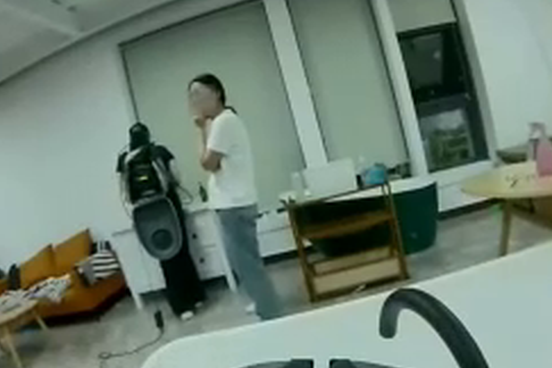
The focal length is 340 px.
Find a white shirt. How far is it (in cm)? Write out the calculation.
Pixel: (230, 187)
Opposite edges: (230, 110), (234, 207)
Apparent span = sqrt((234 - 230)**2 + (207 - 110)**2) = 97 px
True span ~ 53.4 cm
Depth = focal length * true span / apparent span = 340 * 53.4 / 97 = 187.2 cm
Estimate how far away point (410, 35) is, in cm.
307.9
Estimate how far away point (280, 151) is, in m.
3.10
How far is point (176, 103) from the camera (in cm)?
303.3
